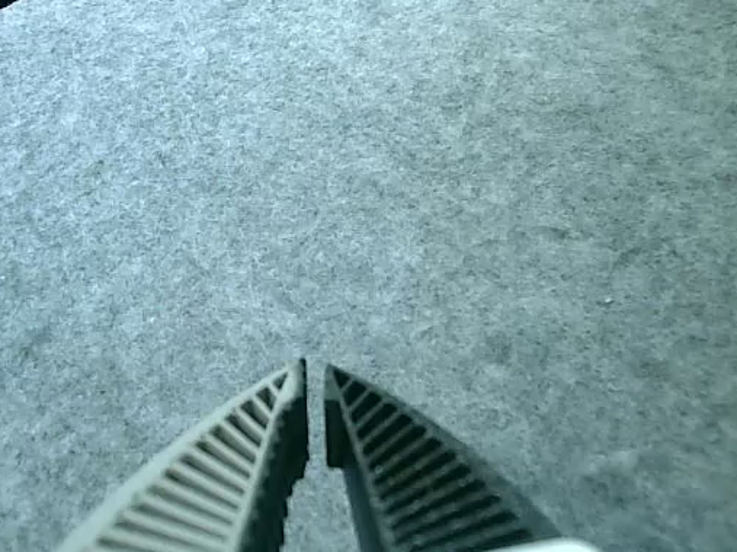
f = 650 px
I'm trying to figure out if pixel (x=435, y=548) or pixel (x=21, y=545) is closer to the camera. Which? Pixel (x=435, y=548).
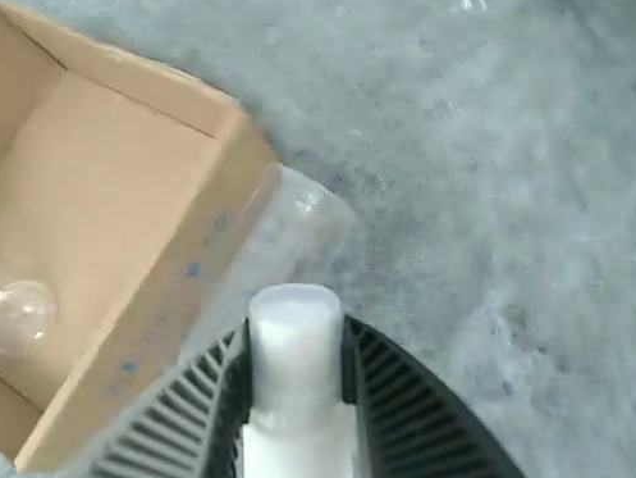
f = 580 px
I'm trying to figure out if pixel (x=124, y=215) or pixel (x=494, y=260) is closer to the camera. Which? Pixel (x=494, y=260).
